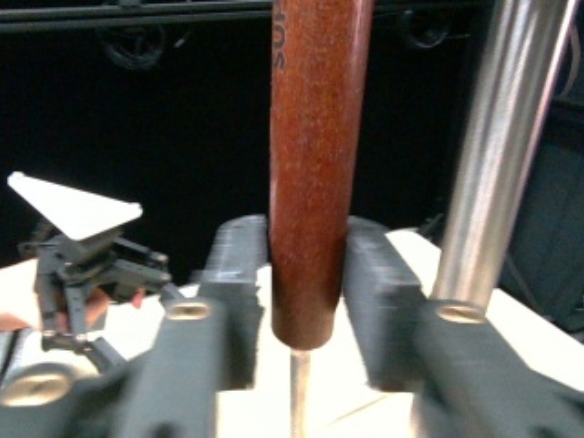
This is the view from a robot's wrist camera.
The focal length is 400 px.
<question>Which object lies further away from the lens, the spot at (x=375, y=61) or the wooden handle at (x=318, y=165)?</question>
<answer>The spot at (x=375, y=61) is deeper.</answer>
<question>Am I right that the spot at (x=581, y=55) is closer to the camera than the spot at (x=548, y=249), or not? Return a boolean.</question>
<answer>true</answer>
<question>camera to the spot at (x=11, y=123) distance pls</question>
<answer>About 845 millimetres from the camera.</answer>
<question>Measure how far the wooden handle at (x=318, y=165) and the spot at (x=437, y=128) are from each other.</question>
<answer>Around 1429 millimetres.</answer>
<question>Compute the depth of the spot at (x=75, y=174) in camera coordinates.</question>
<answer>Looks like 944 millimetres.</answer>
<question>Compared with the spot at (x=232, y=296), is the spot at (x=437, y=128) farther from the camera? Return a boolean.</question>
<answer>true</answer>
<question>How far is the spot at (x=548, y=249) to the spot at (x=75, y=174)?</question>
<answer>They're about 1422 millimetres apart.</answer>
